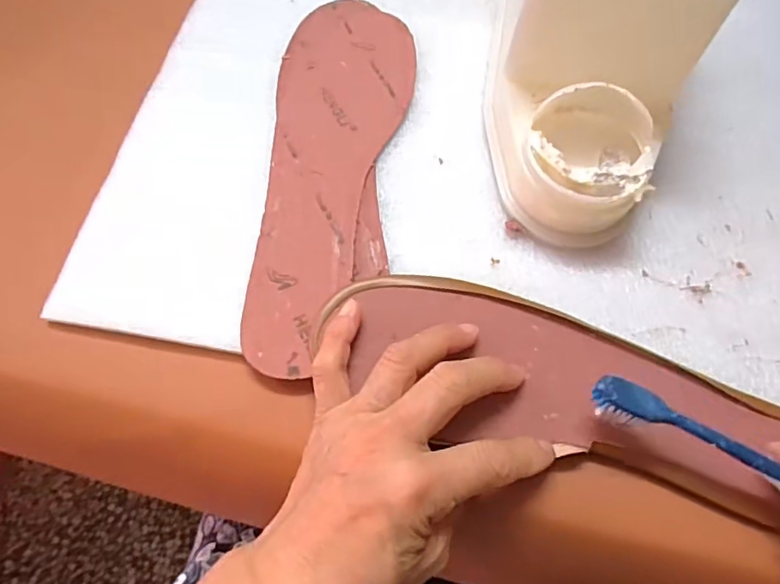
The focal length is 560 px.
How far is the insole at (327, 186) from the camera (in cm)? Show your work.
Endpoints: (358, 0), (294, 381)
True span ≈ 22.9 cm
Apparent span = √((358 - 294)² + (381 - 0)²) = 386 px
Depth = focal length × true span / apparent span = 560 × 22.9 / 386 = 33.2 cm
